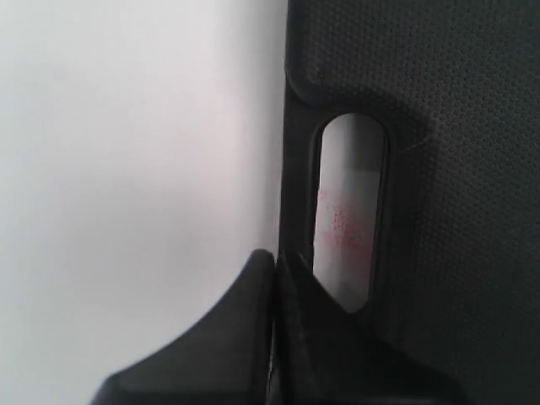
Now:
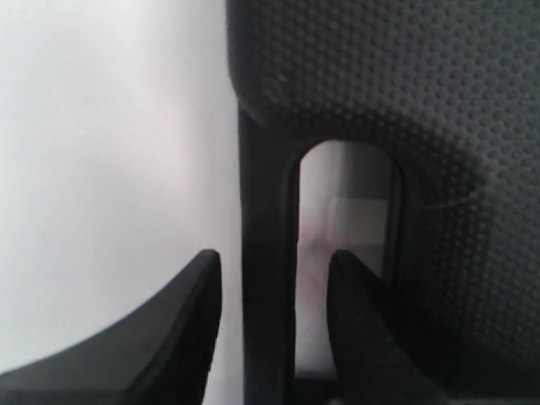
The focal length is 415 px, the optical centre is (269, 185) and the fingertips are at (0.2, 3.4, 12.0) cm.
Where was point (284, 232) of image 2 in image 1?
[310, 181]
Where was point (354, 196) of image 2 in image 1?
[358, 168]
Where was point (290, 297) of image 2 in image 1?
[312, 234]
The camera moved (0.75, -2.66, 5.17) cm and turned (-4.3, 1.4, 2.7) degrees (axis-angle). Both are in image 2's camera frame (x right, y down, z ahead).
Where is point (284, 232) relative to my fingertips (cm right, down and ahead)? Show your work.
Same point in image 1: (310, 181)
Lens distortion: small
Without the rotation = (310, 181) rotated by (4.3, -1.4, -2.7) degrees = (299, 148)
Shift in y = 148 - 232 = -84 px
Pixels from centre = 148 - 185 = -37 px
Depth = (focal length × move down - pixels from centre × move ahead) / shift = (415 × (-2.66) - (-37) × 5.17) / (-84) = (-1103.9 - (-191.29)) / (-84) = -912.61 / (-84) = 10.9 cm
Right of the camera = (x - centre x) × depth / focal length = (284 - 269) × 10.9 / 415 = 0.4 cm
Down from the camera = (y - centre y) × depth / focal length = (232 - 185) × 10.9 / 415 = 1.2 cm
From the fingertips = (right, down, depth) - fingertips = (0.4, 1.2, 10.9) - (0.2, 3.4, 12.0) = (0.2, -2.2, -1.1) cm
Between the fingers? no
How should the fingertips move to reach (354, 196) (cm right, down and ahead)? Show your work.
Same point in image 1: (358, 168)
Lens distortion: small
Without the rotation = (358, 168) rotated by (4.3, -1.4, -2.7) degrees = (346, 133)
Shift in y = 133 - 196 = -63 px
Pixels from centre = 133 - 185 = -52 px
Depth = (focal length × move down - pixels from centre × move ahead) / shift = (415 × (-2.66) - (-52) × 5.17) / (-63) = (-1103.9 - (-268.84)) / (-63) = -835.06 / (-63) = 13.3 cm
Right of the camera = (x - centre x) × depth / focal length = (354 - 269) × 13.3 / 415 = 2.7 cm
Down from the camera = (y - centre y) × depth / focal length = (196 - 185) × 13.3 / 415 = 0.4 cm
From the fingertips = (right, down, depth) - fingertips = (2.7, 0.4, 13.3) - (0.2, 3.4, 12.0) = (2.5, -3.0, 1.3) cm
Between the fingers? no
